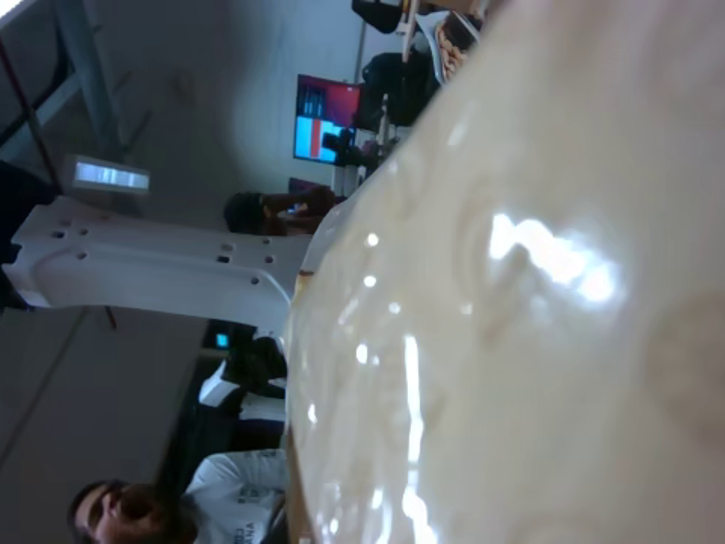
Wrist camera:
pixel (262, 64) distance from lens (feet) = 11
camera-nearest of pixel (44, 354) and pixel (251, 44) = pixel (251, 44)
deeper object, pixel (224, 44) vs pixel (55, 390) = pixel (55, 390)
pixel (50, 345) depth from viewpoint (feet) = 13
